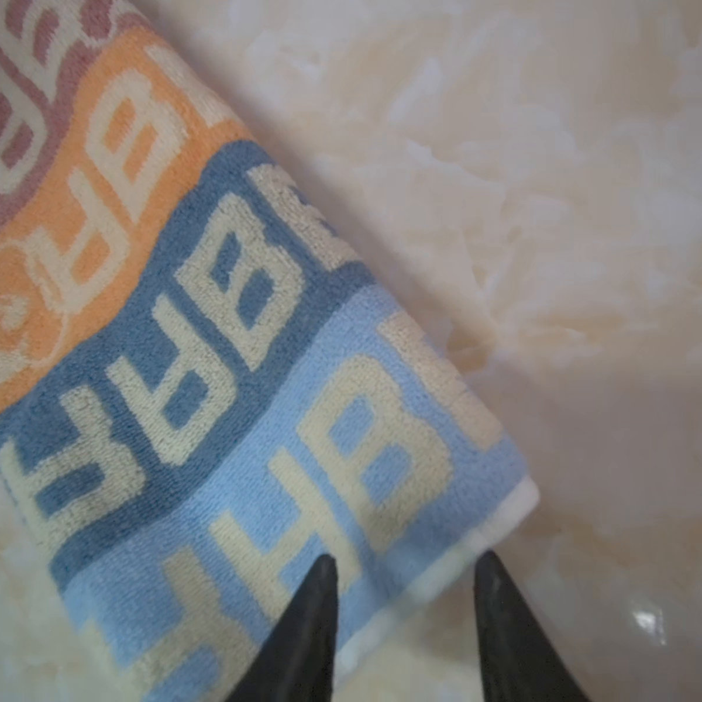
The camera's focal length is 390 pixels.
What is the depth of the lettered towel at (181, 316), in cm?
12.6
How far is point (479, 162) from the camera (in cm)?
12.0
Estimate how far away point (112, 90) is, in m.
0.129
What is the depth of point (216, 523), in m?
0.119
